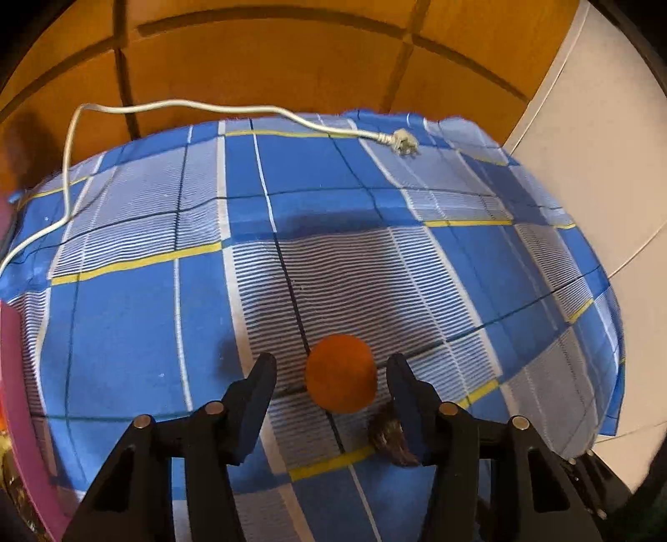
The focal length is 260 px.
Q: How far into the scene is the dark brown round fruit located at (390, 442), counting from the camera? [mm] Answer in a sentence.
A: I'd say 114 mm.
Q: Along the viewing direction, how far away is the point at (133, 396)? [mm] Tell me briefly.
A: Roughly 109 mm from the viewpoint.
Q: Could you estimate how far the blue checked cloth located at (125, 334) is from the camera? [mm] Answer in a sentence.
A: That's 125 mm.
Q: What distance separates the blue checked cloth located at (125, 334) from the orange fruit located at (341, 373)? [mm] Tell me briefly.
A: approx 139 mm
Q: Is it the case that the point at (311, 384) is closer to the camera than the point at (216, 239)?
A: yes
Q: Is the point at (390, 133) more than 200 mm from where the picture was taken?
A: yes
Q: camera to the orange fruit located at (341, 373) distance pls
[mm] Tell me briefly.
A: Estimated at 115 mm.
Q: Find the depth of the point at (175, 456). [mm] Tell me briefly.
A: About 60 mm from the camera.
